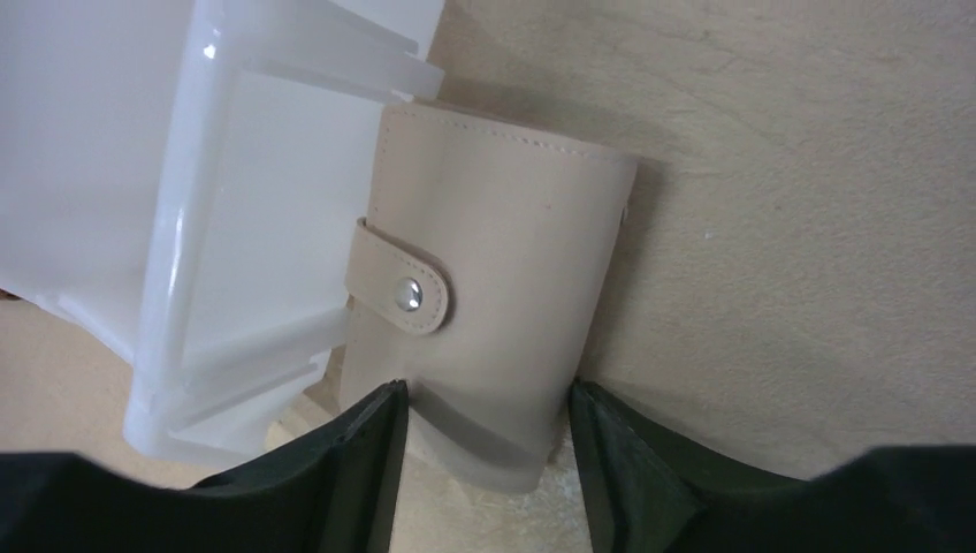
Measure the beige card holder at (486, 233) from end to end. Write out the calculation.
True size ≈ 10.2 cm
Edges: (429, 461), (513, 125)
Size in the image = √((513 − 429)² + (461 − 125)²) = 346 px
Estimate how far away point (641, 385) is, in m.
0.15
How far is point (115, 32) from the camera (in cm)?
16.7
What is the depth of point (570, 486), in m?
0.16
